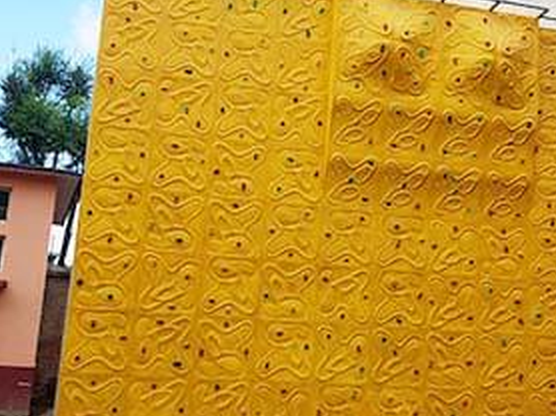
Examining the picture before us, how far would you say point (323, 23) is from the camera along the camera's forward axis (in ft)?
43.3

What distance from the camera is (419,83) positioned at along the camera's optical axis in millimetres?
13175

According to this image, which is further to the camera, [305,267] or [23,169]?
[23,169]

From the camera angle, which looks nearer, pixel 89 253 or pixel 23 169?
pixel 89 253

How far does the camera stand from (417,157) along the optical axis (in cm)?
1313

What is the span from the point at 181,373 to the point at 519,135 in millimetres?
5813

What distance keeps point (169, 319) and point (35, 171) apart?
902 cm

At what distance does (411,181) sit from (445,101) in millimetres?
1278

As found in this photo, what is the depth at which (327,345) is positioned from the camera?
1258 cm

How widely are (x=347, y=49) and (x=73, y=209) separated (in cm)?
1484

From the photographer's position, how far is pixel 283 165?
42.0ft

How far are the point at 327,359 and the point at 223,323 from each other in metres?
1.46

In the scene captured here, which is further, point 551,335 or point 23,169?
point 23,169

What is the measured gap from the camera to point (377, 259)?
12891 millimetres

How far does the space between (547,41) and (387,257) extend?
14.3 ft

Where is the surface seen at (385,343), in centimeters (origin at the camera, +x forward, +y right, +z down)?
(1277, 145, 181)

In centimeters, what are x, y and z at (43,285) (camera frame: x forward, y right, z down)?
(2025, -483, 155)

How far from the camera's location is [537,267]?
1345cm

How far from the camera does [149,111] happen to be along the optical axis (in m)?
12.5

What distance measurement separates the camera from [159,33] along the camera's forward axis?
41.5 ft

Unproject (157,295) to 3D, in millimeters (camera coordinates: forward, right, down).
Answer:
(12227, -1512, 1081)
